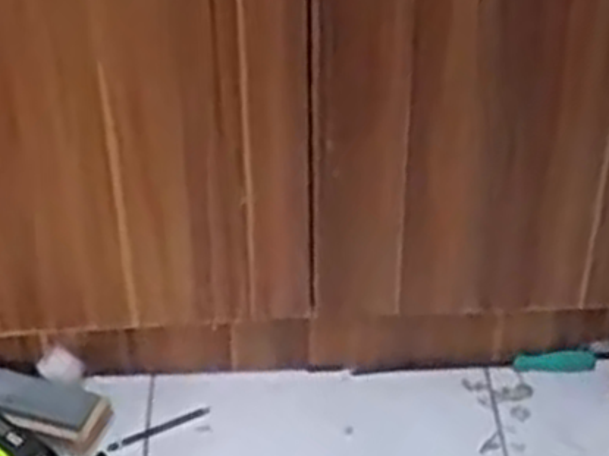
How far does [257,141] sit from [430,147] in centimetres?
17.2

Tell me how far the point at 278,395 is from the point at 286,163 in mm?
298

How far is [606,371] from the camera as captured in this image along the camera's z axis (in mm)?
1322

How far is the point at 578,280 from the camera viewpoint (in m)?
1.251

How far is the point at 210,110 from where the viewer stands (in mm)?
1121

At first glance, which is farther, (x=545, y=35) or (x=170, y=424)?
(x=170, y=424)

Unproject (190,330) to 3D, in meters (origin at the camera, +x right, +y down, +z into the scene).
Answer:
(-0.128, 0.115, 1.303)

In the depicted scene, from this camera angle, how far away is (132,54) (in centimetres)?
107.7

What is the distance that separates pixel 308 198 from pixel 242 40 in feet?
0.635

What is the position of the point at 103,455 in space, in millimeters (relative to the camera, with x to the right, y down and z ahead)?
(-210, 238, 1222)

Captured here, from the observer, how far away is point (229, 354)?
4.307 feet

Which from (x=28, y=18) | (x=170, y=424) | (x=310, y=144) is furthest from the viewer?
(x=170, y=424)

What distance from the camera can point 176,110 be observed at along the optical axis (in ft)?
3.680

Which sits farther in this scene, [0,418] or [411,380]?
[411,380]

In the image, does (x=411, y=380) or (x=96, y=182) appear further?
(x=411, y=380)

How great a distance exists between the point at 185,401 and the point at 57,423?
141 mm

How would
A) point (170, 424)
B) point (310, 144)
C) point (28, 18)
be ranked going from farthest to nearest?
point (170, 424) > point (310, 144) > point (28, 18)

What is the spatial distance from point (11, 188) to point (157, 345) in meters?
0.267

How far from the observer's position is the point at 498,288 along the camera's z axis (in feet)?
4.134

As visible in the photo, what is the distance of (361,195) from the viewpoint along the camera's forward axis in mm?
1187

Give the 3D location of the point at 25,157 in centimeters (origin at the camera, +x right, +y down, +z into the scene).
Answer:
(-27.0, -6.9, 113.1)

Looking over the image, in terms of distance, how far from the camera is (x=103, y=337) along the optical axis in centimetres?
130.9

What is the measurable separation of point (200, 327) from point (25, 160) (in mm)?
277
